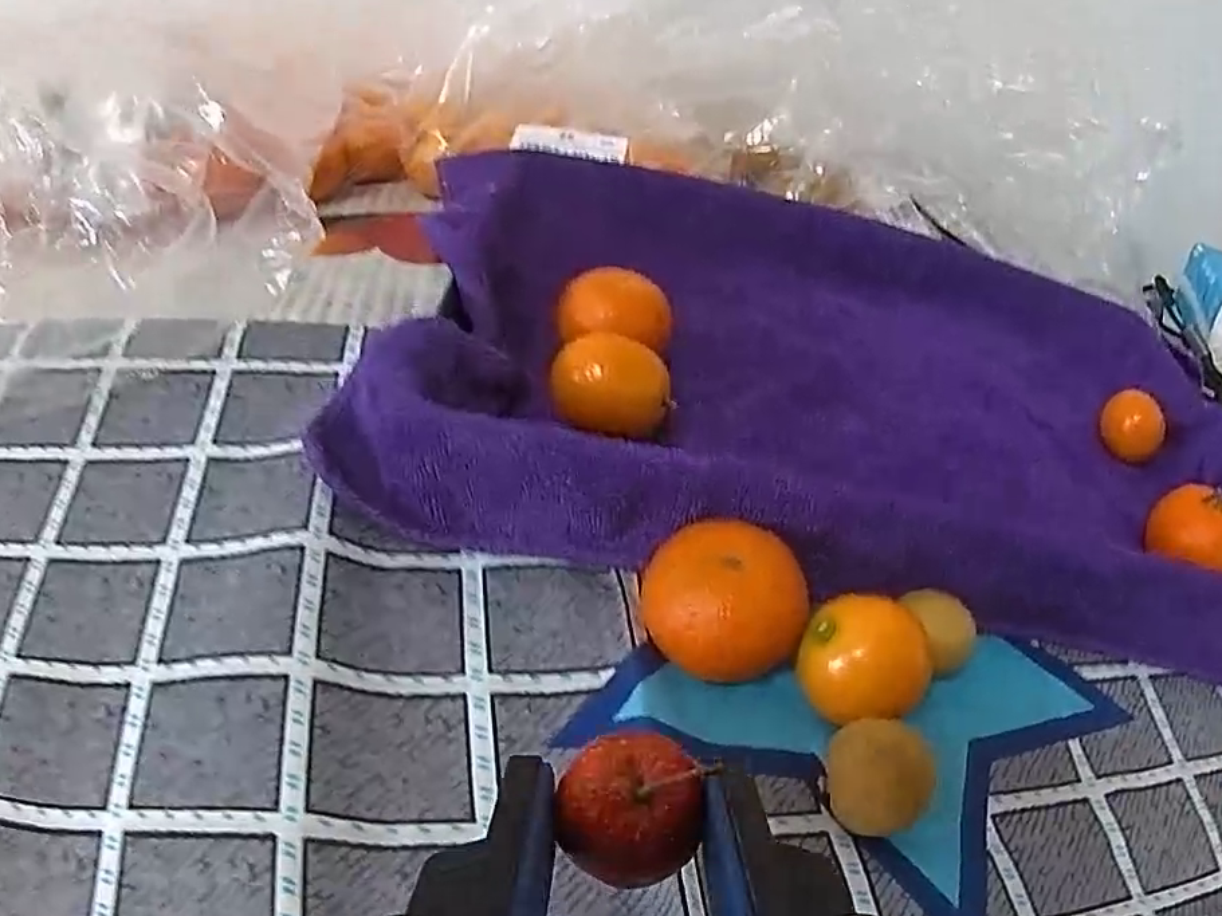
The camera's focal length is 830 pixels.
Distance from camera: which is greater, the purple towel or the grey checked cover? purple towel
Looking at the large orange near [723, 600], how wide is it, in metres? 0.040
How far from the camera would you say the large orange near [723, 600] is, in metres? 0.190
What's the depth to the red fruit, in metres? 0.107
